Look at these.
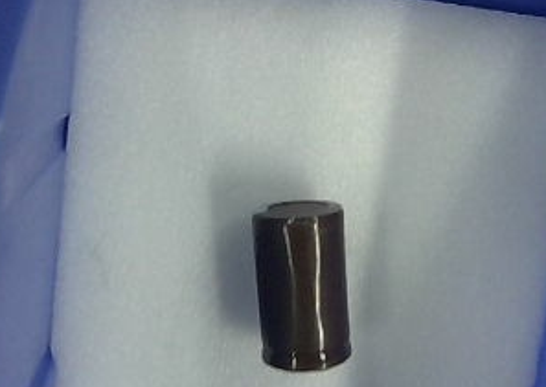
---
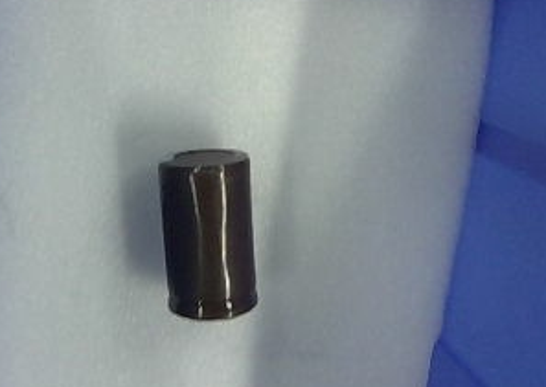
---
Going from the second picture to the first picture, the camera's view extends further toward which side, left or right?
left

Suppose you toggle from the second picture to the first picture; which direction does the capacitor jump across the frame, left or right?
right

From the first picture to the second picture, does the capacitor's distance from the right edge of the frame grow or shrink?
grow

